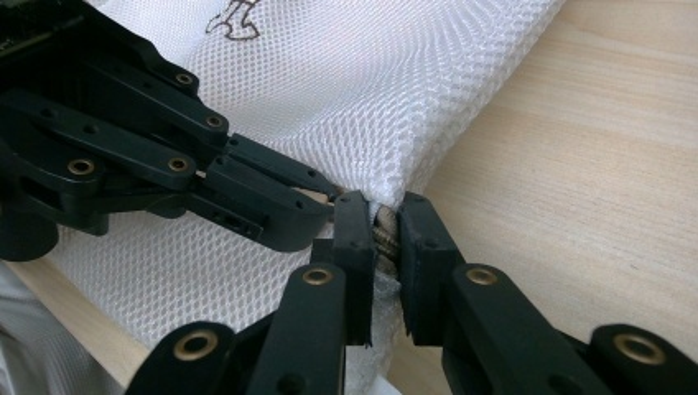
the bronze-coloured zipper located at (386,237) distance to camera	9.4 centimetres
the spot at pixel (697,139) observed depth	13.5 centimetres
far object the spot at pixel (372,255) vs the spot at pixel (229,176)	the spot at pixel (229,176)
